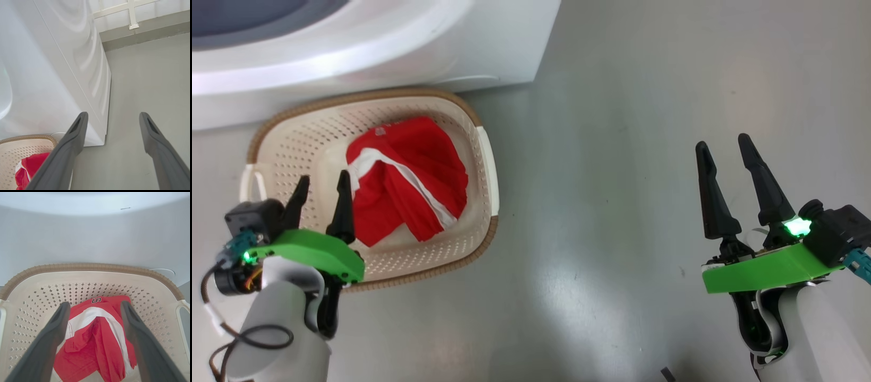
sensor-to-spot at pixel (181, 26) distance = 72 centimeters
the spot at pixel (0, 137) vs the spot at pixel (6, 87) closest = the spot at pixel (6, 87)
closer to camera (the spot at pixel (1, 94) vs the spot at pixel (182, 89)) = the spot at pixel (1, 94)
